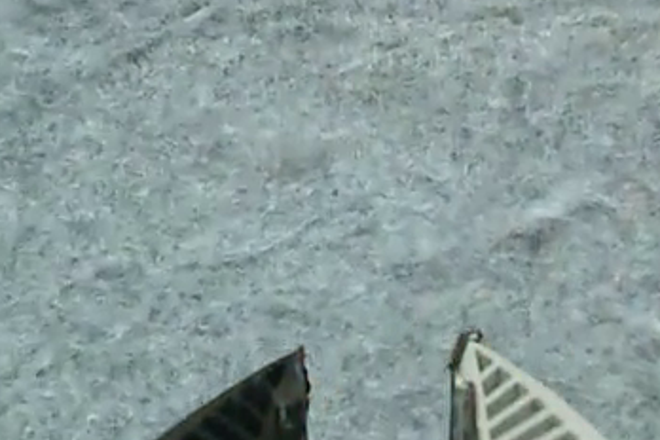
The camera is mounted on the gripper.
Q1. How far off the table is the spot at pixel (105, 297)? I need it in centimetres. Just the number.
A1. 0.0

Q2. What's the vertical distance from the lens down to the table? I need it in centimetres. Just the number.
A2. 15.6

